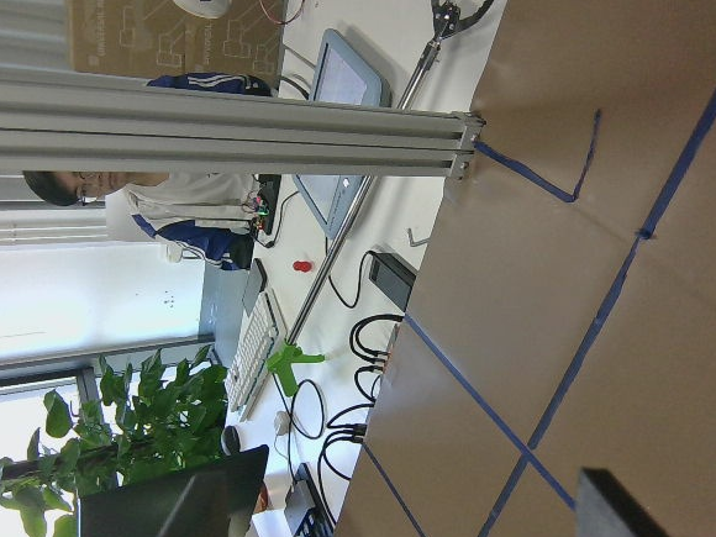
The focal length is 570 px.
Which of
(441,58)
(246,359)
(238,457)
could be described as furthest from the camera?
(246,359)

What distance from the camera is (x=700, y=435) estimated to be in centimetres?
42.9

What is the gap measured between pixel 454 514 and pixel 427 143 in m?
0.437

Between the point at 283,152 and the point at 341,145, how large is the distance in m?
0.057

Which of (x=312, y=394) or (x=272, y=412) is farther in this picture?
(x=272, y=412)

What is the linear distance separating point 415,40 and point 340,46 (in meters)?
0.158

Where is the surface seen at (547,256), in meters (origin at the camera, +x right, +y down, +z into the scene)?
(0.178, -0.012, 0.541)

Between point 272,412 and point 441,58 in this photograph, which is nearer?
point 441,58

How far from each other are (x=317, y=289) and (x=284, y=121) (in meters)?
0.511

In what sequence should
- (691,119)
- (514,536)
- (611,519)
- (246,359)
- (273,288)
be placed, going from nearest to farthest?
(611,519)
(691,119)
(514,536)
(273,288)
(246,359)

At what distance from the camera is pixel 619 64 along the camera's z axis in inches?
18.34

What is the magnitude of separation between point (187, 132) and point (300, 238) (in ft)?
2.353

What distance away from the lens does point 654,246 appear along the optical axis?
0.450 metres

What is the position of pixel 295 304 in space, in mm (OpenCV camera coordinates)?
(-132, 76, 1211)

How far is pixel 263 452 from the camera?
103.1 cm

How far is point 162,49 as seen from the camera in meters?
2.666

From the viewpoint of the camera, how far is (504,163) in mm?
577

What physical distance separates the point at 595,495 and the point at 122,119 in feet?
1.337

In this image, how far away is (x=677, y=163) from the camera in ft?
1.414

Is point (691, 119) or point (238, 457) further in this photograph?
point (238, 457)

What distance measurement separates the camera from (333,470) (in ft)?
3.397

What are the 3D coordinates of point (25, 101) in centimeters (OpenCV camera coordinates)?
(-22.8, -11.4, 39.2)

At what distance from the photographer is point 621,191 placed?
0.472 m
